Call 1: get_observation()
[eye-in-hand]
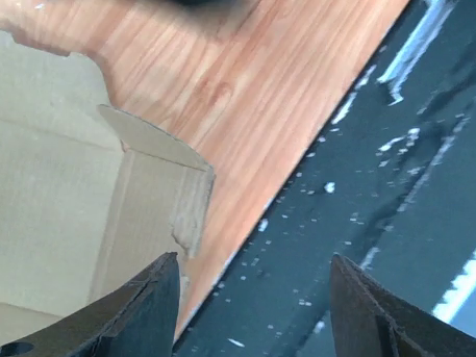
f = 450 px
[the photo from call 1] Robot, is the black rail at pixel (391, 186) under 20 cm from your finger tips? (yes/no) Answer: yes
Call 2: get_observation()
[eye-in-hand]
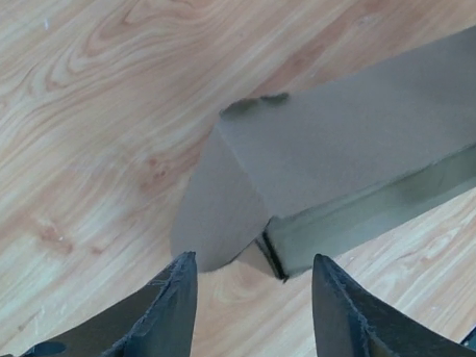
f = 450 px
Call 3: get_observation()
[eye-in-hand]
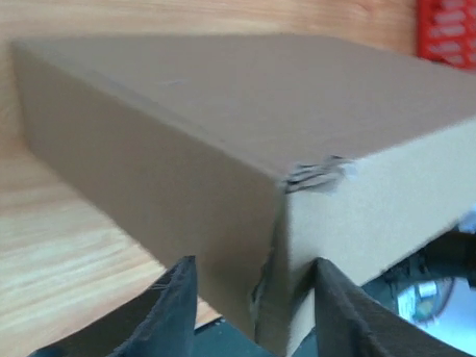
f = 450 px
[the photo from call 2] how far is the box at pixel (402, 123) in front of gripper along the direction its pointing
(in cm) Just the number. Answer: 5.6
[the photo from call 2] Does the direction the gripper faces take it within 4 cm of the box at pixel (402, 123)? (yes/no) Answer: no
